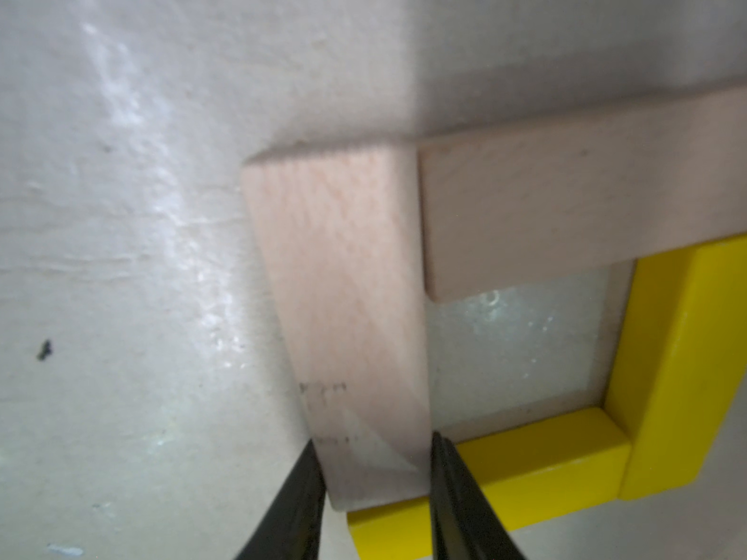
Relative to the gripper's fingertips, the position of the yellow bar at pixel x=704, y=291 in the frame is higher.
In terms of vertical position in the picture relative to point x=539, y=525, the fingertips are further up.
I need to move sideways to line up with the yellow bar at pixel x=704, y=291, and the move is 3 inches right.
